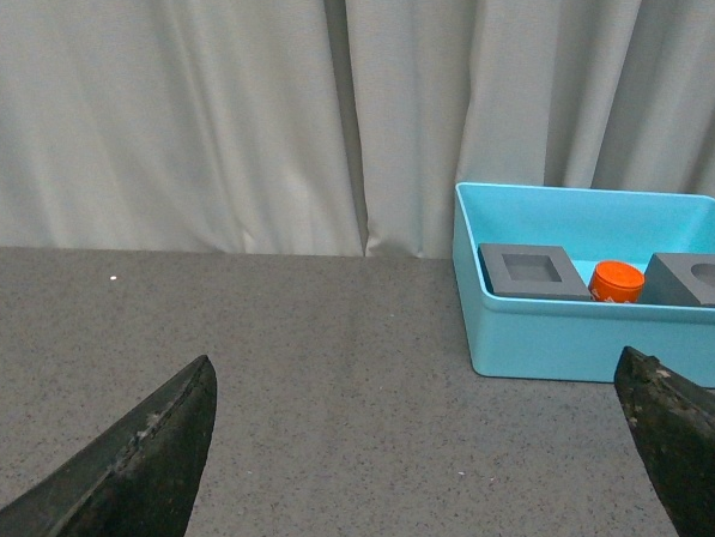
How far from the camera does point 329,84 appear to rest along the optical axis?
527 millimetres

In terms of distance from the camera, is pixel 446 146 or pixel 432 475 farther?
pixel 446 146

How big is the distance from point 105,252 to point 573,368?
0.589m

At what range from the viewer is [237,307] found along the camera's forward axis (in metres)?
0.549

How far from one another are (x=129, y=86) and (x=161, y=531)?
22.26 inches

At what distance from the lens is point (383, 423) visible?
0.414 meters

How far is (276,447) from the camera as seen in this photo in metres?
0.392

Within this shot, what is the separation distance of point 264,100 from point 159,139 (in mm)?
135

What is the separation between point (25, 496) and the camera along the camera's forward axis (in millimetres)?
63

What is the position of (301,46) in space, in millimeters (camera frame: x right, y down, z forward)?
(-59, -233, 506)

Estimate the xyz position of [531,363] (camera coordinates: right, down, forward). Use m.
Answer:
(0.163, 0.089, 0.442)

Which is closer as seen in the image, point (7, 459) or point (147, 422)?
point (147, 422)

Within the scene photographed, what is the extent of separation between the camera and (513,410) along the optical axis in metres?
0.427

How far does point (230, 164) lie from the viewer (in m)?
0.581

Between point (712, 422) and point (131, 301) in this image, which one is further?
point (131, 301)

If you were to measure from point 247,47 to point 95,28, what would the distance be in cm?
15.8

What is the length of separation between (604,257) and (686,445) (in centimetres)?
62.4

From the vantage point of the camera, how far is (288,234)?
63.5 cm

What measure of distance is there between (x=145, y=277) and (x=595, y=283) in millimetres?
521

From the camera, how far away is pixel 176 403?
0.266 ft

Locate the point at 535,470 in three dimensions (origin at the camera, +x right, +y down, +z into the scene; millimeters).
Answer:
(143, 162, 375)

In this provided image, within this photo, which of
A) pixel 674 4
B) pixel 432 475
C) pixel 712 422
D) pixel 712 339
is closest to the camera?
pixel 712 422

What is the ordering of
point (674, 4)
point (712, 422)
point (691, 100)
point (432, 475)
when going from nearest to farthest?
point (712, 422), point (432, 475), point (674, 4), point (691, 100)
